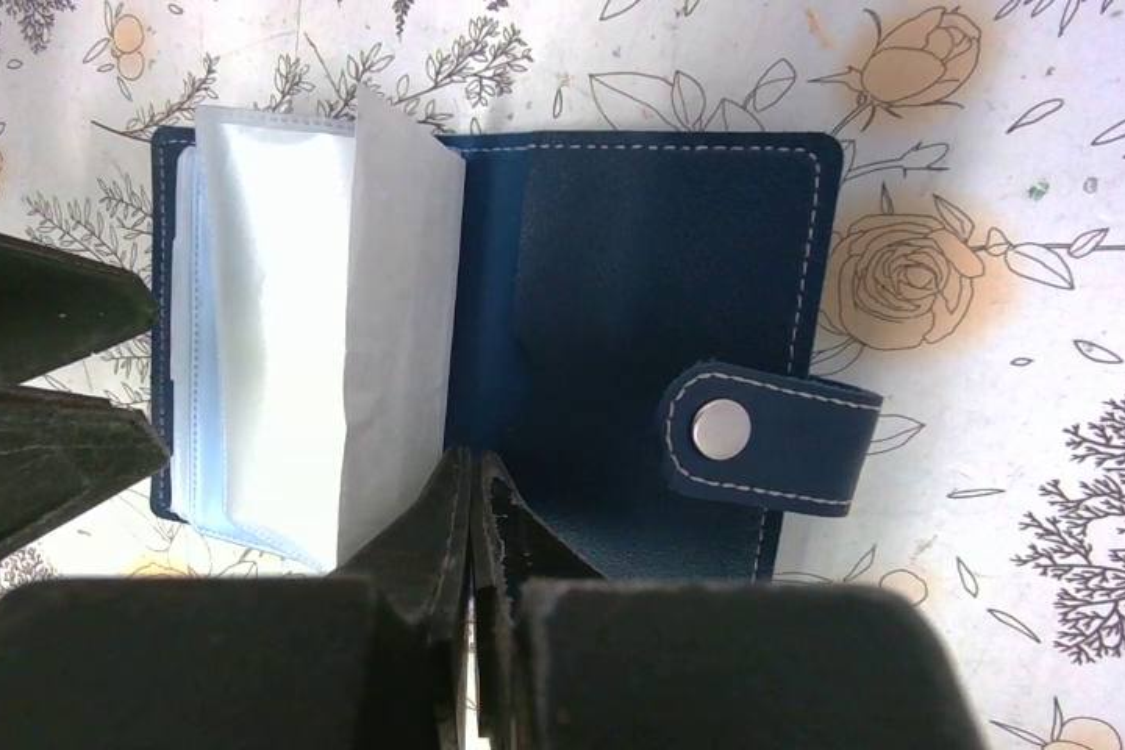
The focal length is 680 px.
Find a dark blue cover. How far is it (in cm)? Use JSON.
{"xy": [647, 235], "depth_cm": 13.6}
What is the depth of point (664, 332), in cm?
13.7
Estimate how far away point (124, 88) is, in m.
0.178
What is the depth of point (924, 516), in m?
0.132
